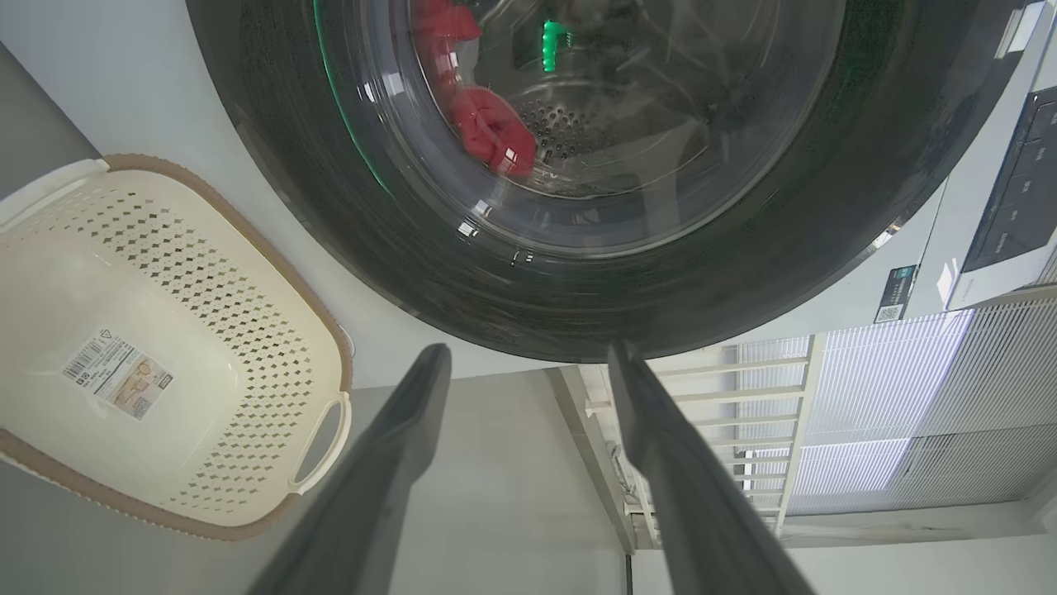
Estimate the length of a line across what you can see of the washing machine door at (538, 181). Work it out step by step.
Actual size ≈ 47.0 cm
Edge pixels: (269, 181), (941, 181)
Apparent size = 941 - 269 = 672 px
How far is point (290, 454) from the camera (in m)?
0.395
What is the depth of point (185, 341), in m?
0.418
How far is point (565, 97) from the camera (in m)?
0.382
